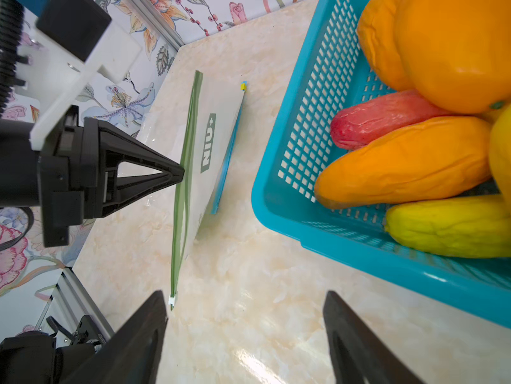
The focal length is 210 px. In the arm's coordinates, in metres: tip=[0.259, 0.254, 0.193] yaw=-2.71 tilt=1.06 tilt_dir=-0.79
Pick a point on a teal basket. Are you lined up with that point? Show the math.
Teal basket: at (475, 292)
Going straight down, the gripper lands at: (336, 308)
Error right in the image ≈ 0.093 m
Error up in the image ≈ 0.007 m
Image right, in the arm's axes = (cos(yaw), sin(yaw)) = (cos(-2.71), sin(-2.71)) = (-0.908, -0.418)
Image up, in the arm's axes = (-sin(yaw), cos(yaw)) = (0.418, -0.908)
Move = error right × image right + error up × image up = 0.093 × (-0.908, -0.418) + 0.007 × (0.418, -0.908) = (-0.082, -0.045) m
Target = tip + move = (0.259, 0.254) + (-0.082, -0.045) = (0.177, 0.209) m
Distance to move = √((-0.082)² + (-0.045)²) = 0.094 m
Lined up (within 0.02 m)? 0.094 ≥ 0.02, so no
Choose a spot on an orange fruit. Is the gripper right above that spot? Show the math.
Orange fruit: at (470, 45)
Going straight down, the gripper lands at: (336, 308)
Error right in the image ≈ 0.142 m
Error up in the image ≈ 0.150 m
Image right, in the arm's axes = (cos(yaw), sin(yaw)) = (cos(-2.71), sin(-2.71)) = (-0.908, -0.418)
Image up, in the arm's axes = (-sin(yaw), cos(yaw)) = (0.418, -0.908)
Move = error right × image right + error up × image up = 0.142 × (-0.908, -0.418) + 0.150 × (0.418, -0.908) = (-0.066, -0.196) m
Target = tip + move = (0.259, 0.254) + (-0.066, -0.196) = (0.193, 0.058) m
Distance to move = √((-0.066)² + (-0.196)²) = 0.207 m
Lined up (within 0.02 m)? 0.207 ≥ 0.02, so no
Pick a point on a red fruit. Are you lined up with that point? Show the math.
Red fruit: at (362, 123)
Going straight down, the gripper lands at: (336, 308)
Error right in the image ≈ 0.069 m
Error up in the image ≈ 0.164 m
Image right, in the arm's axes = (cos(yaw), sin(yaw)) = (cos(-2.71), sin(-2.71)) = (-0.908, -0.418)
Image up, in the arm's axes = (-sin(yaw), cos(yaw)) = (0.418, -0.908)
Move = error right × image right + error up × image up = 0.069 × (-0.908, -0.418) + 0.164 × (0.418, -0.908) = (0.006, -0.178) m
Target = tip + move = (0.259, 0.254) + (0.006, -0.178) = (0.265, 0.076) m
Distance to move = √(0.006² + (-0.178)²) = 0.178 m
Lined up (within 0.02 m)? 0.178 ≥ 0.02, so no
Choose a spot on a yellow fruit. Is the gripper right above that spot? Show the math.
Yellow fruit: at (460, 227)
Going straight down, the gripper lands at: (336, 308)
Error right in the image ≈ 0.112 m
Error up in the image ≈ 0.051 m
Image right, in the arm's axes = (cos(yaw), sin(yaw)) = (cos(-2.71), sin(-2.71)) = (-0.908, -0.418)
Image up, in the arm's axes = (-sin(yaw), cos(yaw)) = (0.418, -0.908)
Move = error right × image right + error up × image up = 0.112 × (-0.908, -0.418) + 0.051 × (0.418, -0.908) = (-0.080, -0.093) m
Target = tip + move = (0.259, 0.254) + (-0.080, -0.093) = (0.179, 0.161) m
Distance to move = √((-0.080)² + (-0.093)²) = 0.123 m
Lined up (within 0.02 m)? 0.123 ≥ 0.02, so no
